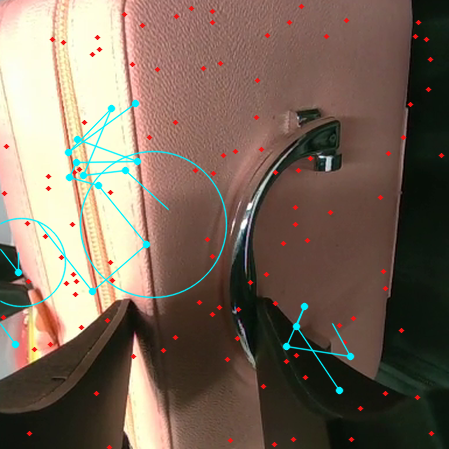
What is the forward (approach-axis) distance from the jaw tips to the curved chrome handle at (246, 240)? 8mm
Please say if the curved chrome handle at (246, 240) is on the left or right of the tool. right
